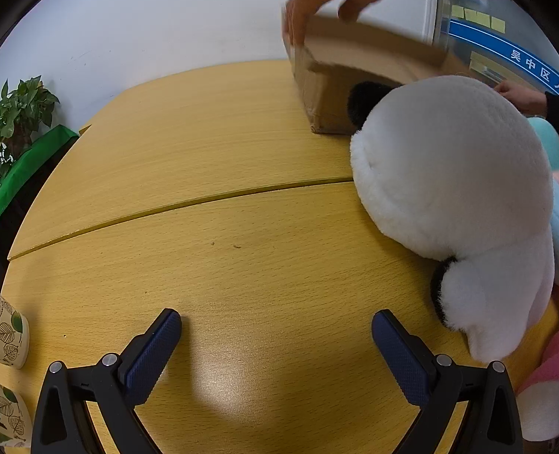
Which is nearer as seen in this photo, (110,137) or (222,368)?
(222,368)

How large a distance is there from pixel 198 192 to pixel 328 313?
0.452 ft

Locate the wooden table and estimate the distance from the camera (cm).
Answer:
(206, 156), 21.8 cm

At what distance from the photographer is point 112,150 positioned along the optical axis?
0.253 m

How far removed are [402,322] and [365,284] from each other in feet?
0.107

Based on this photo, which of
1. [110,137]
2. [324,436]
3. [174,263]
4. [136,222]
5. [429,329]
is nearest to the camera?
[324,436]

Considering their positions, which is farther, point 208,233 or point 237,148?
point 237,148

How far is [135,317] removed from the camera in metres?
0.109

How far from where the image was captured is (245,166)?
0.667 ft

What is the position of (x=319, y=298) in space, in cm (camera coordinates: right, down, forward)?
(2.2, 4.0, 12.1)

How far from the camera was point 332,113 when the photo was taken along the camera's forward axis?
215mm

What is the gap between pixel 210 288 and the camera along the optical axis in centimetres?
12.5

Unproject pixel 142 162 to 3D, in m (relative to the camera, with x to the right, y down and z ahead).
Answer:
(-0.155, -0.076, 0.219)

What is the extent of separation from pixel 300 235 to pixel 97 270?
0.154m

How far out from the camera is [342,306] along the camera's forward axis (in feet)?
0.386

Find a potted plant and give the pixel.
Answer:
(13,119)

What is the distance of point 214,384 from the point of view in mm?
89

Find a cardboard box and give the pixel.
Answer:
(327, 99)

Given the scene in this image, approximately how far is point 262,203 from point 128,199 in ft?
0.424

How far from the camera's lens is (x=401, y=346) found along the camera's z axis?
75 millimetres
